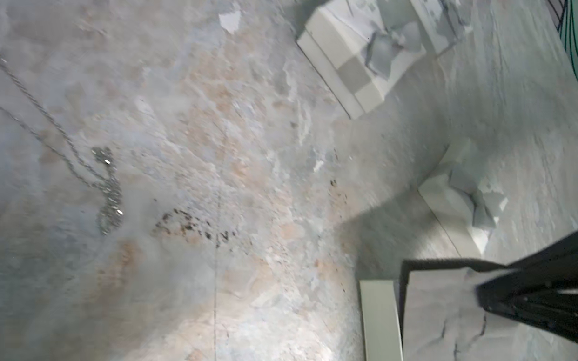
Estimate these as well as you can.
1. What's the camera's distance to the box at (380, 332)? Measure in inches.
Approx. 8.0 inches.
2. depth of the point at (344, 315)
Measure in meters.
Approx. 0.210 meters.
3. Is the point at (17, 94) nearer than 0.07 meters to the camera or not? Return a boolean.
False
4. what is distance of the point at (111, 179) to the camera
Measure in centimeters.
Approx. 16.4 centimeters.
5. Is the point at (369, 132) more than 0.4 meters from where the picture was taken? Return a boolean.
False
